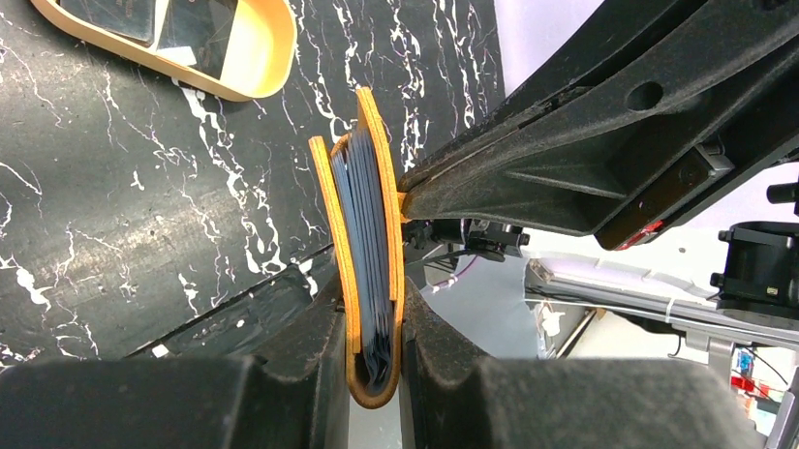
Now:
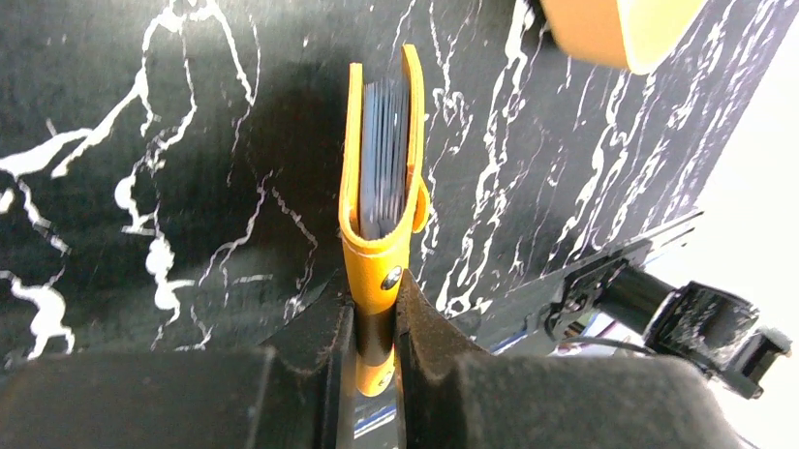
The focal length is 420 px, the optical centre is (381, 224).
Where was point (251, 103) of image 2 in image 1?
[40, 194]
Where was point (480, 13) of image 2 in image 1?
[160, 106]
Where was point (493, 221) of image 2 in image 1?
[262, 205]
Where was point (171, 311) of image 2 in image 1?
[45, 304]
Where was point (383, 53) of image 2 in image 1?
[106, 147]
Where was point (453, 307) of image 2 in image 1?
[268, 268]
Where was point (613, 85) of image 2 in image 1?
[312, 97]
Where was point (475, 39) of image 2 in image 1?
[165, 119]
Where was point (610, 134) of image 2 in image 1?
[339, 124]
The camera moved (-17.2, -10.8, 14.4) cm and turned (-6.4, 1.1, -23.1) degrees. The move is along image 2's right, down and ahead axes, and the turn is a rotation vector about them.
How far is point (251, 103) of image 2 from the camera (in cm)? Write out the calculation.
Match in image 1: (40, 194)
Lens distortion: small
Without the rotation = (40, 194) rotated by (6.4, -1.1, 23.1) degrees = (66, 6)
Parallax in x = 66 - 251 = -185 px
Pixels from centre = 66 - 381 = -315 px
Depth = (focal length × move right - pixels from centre × move ahead) / parallax = (420 × (-17.2) - (-315) × 14.4) / (-185) = (-7224 - (-4536)) / (-185) = -2688 / (-185) = 14.5 cm
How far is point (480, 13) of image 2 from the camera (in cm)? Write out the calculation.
Match in image 1: (160, 106)
Lens distortion: small
Without the rotation = (160, 106) rotated by (6.4, -1.1, 23.1) degrees = (216, -32)
Parallax in x = 216 - 480 = -264 px
Pixels from centre = 216 - 381 = -165 px
Depth = (focal length × move right - pixels from centre × move ahead) / parallax = (420 × (-17.2) - (-165) × 14.4) / (-264) = (-7224 - (-2376)) / (-264) = -4848 / (-264) = 18.4 cm
